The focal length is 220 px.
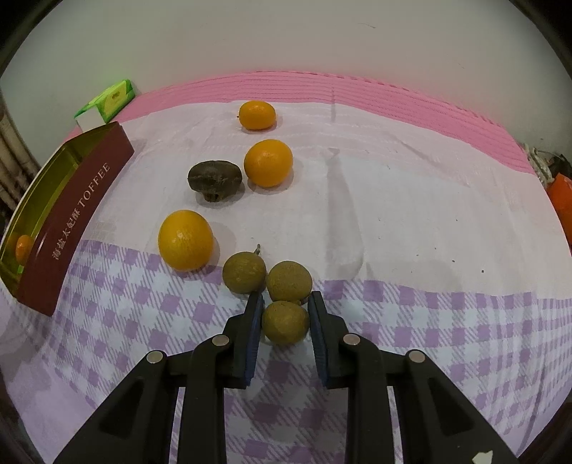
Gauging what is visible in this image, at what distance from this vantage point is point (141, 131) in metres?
0.249

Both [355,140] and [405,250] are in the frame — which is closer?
[405,250]

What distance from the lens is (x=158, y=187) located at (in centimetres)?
18.2

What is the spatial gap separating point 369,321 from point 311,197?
101mm

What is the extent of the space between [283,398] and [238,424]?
3.2cm

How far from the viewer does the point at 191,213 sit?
0.412 feet

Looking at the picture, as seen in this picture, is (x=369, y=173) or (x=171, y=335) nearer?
(x=171, y=335)

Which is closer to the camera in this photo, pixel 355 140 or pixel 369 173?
pixel 369 173

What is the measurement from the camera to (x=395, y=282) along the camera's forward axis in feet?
0.431

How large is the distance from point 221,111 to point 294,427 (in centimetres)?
33.6

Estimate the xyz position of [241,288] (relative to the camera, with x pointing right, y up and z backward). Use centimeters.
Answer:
(-2.4, -2.5, -11.9)

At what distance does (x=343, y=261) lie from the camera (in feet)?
0.461

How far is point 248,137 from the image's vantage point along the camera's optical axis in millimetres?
214

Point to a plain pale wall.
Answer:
(286, 39)

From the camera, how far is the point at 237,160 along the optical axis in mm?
195

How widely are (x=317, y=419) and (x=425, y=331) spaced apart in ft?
0.284

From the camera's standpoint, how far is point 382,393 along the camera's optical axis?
0.050 metres

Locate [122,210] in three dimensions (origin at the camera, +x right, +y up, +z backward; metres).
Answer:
(-0.157, 0.031, -0.170)
